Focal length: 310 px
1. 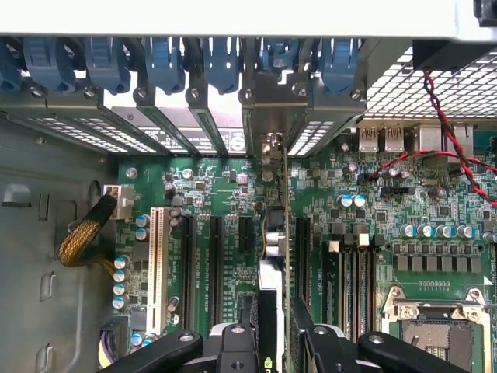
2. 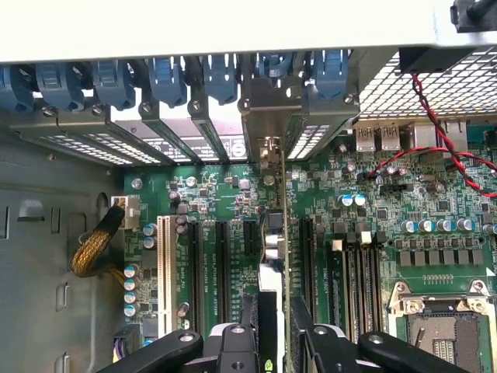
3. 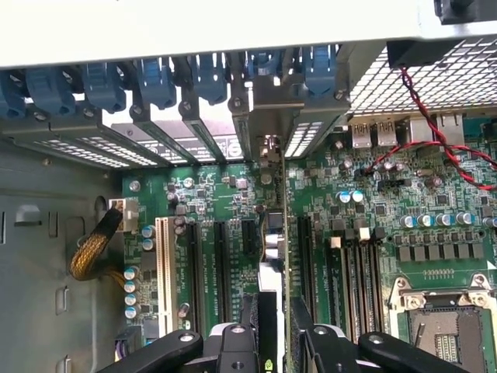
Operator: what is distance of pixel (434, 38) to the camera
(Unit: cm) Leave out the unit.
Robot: 8.2
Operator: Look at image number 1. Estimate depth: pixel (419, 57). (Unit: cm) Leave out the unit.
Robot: 9.5
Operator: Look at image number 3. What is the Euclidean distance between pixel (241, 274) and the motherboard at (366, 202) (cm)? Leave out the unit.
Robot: 10.6
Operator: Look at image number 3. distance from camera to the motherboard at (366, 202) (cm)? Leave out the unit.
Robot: 22.6
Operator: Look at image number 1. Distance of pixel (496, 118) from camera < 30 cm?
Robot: yes
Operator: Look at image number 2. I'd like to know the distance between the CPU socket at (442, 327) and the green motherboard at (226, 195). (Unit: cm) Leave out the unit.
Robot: 18.3
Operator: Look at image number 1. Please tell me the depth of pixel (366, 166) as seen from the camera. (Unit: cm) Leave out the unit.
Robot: 22.1
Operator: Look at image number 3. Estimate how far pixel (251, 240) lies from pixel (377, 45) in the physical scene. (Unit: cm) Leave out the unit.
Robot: 15.1
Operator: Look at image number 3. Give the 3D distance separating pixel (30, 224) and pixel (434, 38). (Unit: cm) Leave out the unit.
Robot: 18.1
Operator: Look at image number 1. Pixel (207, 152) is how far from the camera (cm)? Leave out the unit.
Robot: 21.5
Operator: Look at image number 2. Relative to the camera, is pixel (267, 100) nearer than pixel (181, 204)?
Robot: yes
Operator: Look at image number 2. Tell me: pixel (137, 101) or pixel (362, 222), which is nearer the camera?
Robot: pixel (137, 101)
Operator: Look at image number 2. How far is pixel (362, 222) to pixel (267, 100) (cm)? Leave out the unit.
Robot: 14.2
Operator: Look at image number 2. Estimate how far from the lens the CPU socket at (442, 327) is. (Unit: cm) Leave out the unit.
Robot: 21.6
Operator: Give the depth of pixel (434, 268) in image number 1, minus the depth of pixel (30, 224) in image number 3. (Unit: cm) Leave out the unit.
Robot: 6.4
